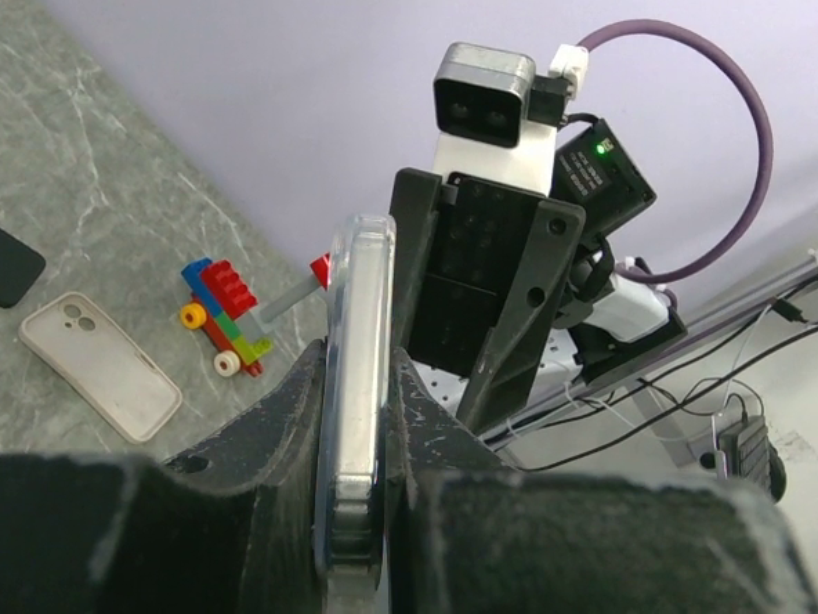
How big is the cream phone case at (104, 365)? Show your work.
True size ≈ 15.4 cm
Opposite edges: (42, 307), (164, 422)
Apparent size = √((164 − 42)² + (422 − 307)²) = 168 px
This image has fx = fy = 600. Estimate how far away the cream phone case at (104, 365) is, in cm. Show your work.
Depth = focal length × true size / apparent size = 600 × 15.4 / 168 = 55.0 cm
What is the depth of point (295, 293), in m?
0.617
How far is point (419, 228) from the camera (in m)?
0.278
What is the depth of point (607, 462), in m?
1.008
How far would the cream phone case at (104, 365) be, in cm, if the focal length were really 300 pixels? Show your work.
Depth = focal length × true size / apparent size = 300 × 15.4 / 168 = 27.5 cm
